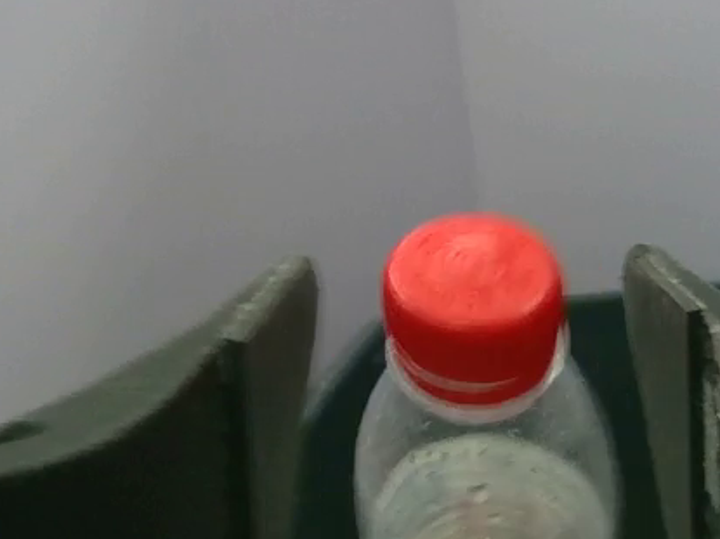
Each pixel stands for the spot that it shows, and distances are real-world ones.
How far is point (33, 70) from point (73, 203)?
7.6cm

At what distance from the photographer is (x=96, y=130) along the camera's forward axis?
1.509 feet

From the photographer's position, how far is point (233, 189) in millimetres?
519

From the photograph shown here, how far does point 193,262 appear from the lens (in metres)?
0.502

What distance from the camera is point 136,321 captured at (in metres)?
0.480

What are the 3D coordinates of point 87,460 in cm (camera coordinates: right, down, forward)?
(-2.4, 1.7, 7.2)

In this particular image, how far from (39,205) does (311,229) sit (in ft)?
0.623

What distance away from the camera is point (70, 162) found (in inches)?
17.87

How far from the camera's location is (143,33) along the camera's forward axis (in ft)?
1.546

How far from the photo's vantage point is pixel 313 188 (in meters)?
0.571

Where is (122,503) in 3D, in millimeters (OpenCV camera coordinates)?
(-23, 23, 77)

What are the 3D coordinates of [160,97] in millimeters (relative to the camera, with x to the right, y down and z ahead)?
(-121, -106, 483)

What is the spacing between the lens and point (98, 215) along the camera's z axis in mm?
464

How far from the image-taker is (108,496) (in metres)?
0.075
